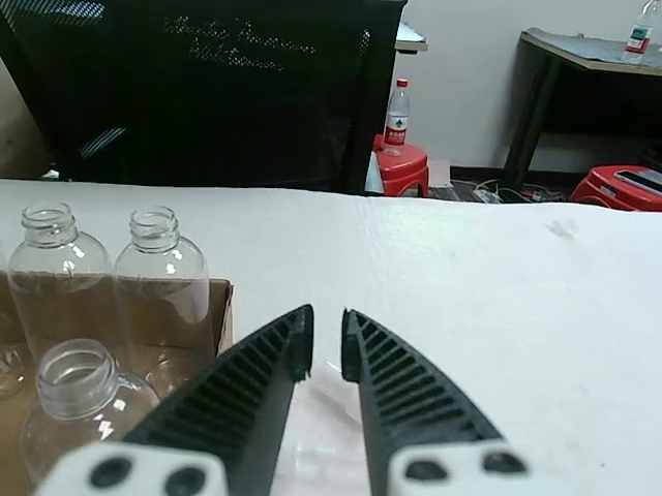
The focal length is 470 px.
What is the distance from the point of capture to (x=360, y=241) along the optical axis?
0.428 metres

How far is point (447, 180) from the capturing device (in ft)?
7.491

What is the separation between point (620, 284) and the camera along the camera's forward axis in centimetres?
41.6

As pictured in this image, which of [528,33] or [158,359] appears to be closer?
[158,359]

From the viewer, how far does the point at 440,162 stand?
2357 mm

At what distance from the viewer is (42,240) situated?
18.0 cm

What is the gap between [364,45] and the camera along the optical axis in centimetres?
56.5

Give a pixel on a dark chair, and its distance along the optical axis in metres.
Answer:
(207,93), 0.585 metres

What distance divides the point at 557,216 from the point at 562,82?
5.832ft

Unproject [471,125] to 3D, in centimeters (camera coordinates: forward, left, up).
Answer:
(225.5, -64.1, 59.5)

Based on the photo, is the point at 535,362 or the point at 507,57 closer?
the point at 535,362

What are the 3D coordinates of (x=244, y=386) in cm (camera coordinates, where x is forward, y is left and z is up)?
(9.6, 1.9, -2.8)

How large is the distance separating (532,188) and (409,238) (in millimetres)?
2072

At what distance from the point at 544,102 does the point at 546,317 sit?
6.382ft

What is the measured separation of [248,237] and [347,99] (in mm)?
299

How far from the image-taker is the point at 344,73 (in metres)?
0.589

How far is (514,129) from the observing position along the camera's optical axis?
7.414 ft

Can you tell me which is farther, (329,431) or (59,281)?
(329,431)
